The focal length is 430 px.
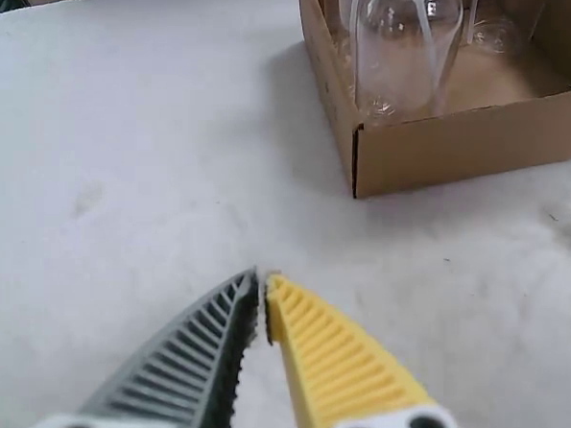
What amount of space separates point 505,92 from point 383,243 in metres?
0.140

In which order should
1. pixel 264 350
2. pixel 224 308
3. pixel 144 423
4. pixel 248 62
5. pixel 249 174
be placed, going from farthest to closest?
pixel 248 62, pixel 249 174, pixel 264 350, pixel 224 308, pixel 144 423

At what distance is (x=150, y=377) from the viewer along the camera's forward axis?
0.090 meters

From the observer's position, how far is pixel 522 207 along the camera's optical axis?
0.216 meters

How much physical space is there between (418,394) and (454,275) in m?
0.121

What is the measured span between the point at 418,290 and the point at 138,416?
0.470 feet

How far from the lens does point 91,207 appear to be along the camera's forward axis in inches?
9.75

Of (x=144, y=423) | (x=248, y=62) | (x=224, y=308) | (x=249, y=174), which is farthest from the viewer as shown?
(x=248, y=62)

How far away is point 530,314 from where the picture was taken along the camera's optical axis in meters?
0.182

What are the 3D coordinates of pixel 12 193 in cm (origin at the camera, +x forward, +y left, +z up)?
(26.2, 16.3, 1.2)

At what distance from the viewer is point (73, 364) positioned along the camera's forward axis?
19.0 cm

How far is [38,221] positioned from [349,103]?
0.599ft

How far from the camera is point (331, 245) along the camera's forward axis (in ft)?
0.702

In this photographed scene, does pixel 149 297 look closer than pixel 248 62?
Yes

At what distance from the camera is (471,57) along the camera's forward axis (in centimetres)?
29.5

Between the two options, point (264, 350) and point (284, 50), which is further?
point (284, 50)

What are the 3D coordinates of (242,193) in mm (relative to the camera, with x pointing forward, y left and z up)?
(242, 24, 12)

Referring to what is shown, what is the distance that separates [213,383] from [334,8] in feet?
0.921

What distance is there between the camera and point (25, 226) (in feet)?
0.801

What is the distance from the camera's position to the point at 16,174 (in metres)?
0.273

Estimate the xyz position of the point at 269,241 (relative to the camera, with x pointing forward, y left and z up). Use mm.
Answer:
(219, 8, -14)

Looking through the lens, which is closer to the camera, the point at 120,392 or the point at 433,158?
the point at 120,392

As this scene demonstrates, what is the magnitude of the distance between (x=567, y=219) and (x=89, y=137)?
0.925ft
